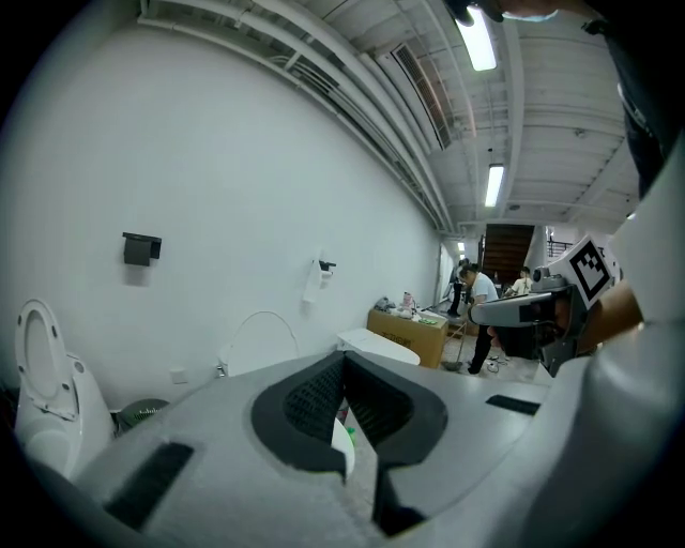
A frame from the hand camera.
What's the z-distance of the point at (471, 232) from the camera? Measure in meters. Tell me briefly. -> Around 3.93 m.
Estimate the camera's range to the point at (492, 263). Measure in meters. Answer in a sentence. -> I'd estimate 3.56 m.
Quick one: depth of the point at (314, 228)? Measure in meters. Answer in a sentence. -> It's roughly 1.21 m from the lens.
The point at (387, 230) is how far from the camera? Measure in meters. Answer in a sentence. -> That's 2.03 m.
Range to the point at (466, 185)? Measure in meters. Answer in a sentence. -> Its depth is about 2.33 m.
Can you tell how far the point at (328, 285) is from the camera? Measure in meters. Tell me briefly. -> 1.37 m or so.
